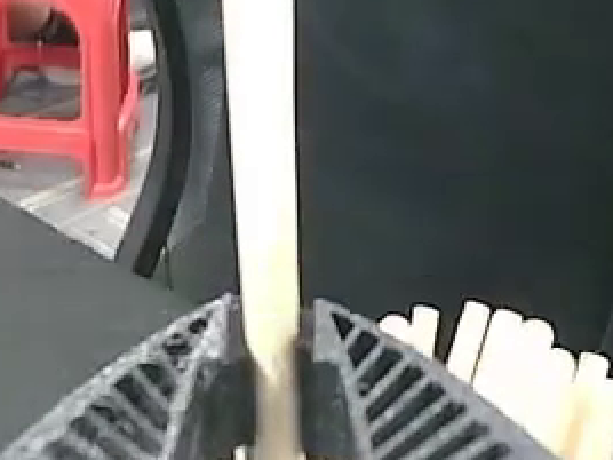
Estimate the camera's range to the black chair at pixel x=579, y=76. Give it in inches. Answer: 20.6
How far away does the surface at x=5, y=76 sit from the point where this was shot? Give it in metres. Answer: 1.966
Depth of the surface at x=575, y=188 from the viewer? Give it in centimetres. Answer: 56.7
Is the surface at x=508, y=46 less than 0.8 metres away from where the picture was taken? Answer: Yes
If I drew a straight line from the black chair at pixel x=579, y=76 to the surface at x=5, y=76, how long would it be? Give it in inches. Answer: 63.9
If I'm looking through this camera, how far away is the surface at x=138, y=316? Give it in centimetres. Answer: 45.2
